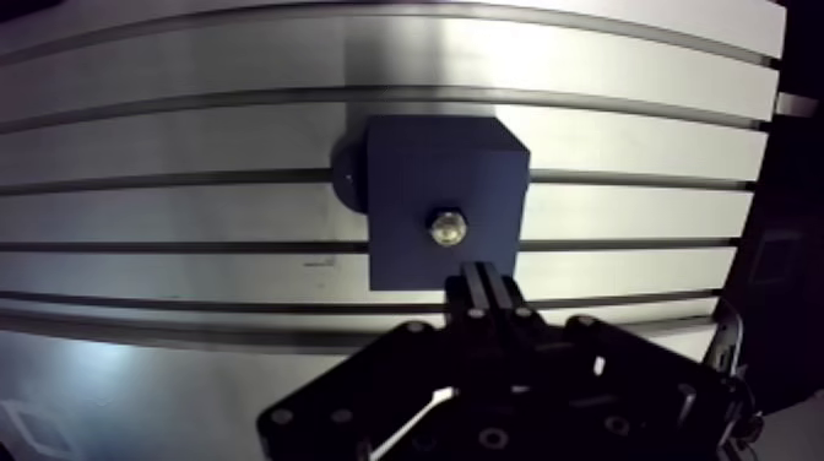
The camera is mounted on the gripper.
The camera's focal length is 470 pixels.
Assuming the axes x right, y down, z forward, what is the location of the small metal bolt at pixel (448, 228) in centimeters relative to the camera? Answer: (2.5, -0.3, 21.8)
